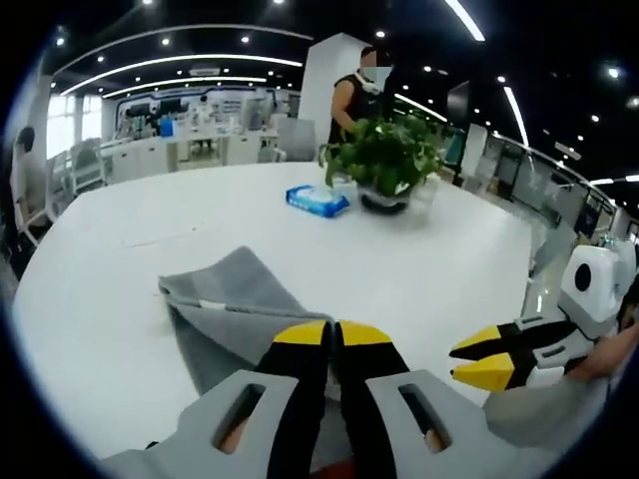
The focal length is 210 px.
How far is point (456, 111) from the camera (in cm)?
135.4
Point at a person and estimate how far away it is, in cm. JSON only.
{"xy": [357, 100], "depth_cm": 138.4}
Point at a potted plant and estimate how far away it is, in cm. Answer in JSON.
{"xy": [384, 160], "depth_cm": 55.2}
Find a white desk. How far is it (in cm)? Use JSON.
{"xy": [419, 259], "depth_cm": 45.9}
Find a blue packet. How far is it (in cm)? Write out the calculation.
Position in the image: (318, 200)
Edge pixels: (288, 189), (345, 208)
Size in pixels = sqrt((345 - 288)^2 + (208 - 189)^2) = 60 px
Real size: about 18.2 cm
Distance from the camera = focal length * real size / size in pixels = 210 * 18.2 / 60 = 63.7 cm
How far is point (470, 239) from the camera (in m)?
0.616
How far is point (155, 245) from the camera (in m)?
0.347
